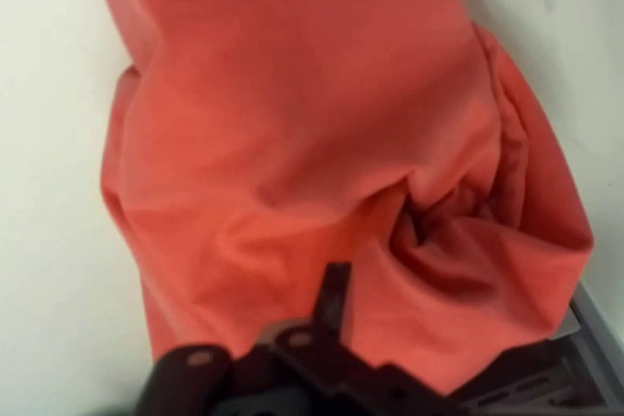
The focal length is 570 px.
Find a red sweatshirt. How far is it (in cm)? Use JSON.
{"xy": [273, 107], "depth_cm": 18.4}
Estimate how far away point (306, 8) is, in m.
0.185
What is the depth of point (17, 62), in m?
0.211
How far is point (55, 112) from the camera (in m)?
0.227
